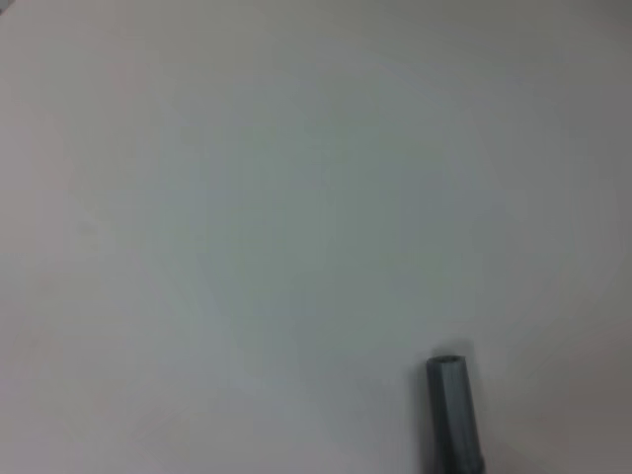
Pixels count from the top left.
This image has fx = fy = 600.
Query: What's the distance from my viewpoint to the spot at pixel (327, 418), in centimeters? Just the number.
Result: 18.0
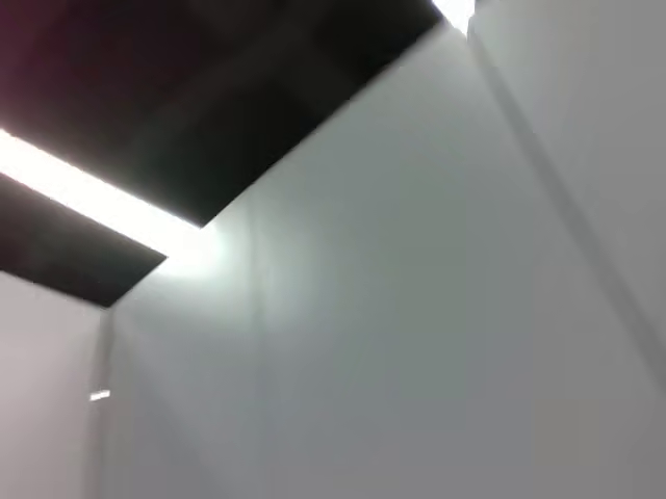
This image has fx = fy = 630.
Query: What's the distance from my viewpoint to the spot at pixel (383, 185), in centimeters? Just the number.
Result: 69.8
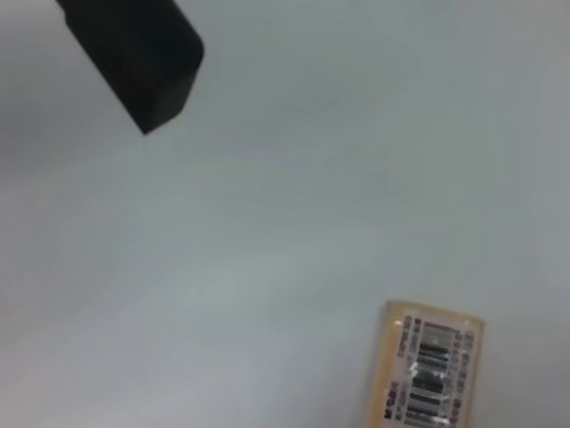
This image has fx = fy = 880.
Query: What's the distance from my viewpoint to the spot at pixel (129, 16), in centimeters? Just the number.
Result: 10.5
